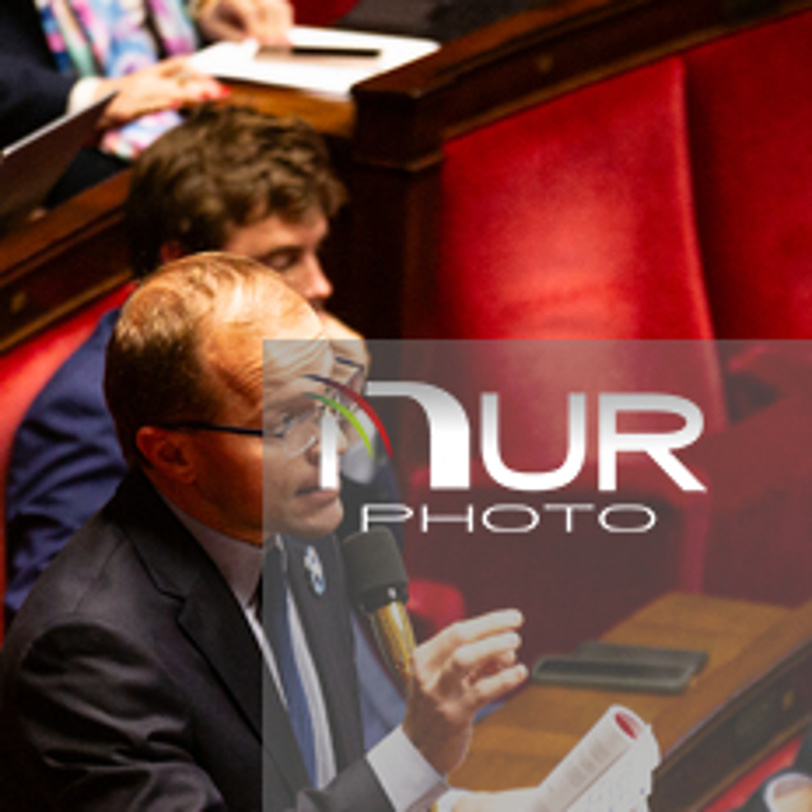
Question: delta depth the spot at (239,208) vs the spot at (225,414)? Reply in plain English.
Answer: by 1.01m

Question: Give me the range from the camera to the eyeglasses near (292,418). Reply in plain English.
Answer: Around 2.44m.

Question: Distance between the spot at (785,239) and the eyeglasses near (292,418) please
Reply in plain English.
Answer: Roughly 2.17m in a straight line.

Question: Based on this photo, what's the distance between the spot at (225,414) and the spot at (600,204)? Reply in plain English.
Answer: About 1.91m, straight-line.

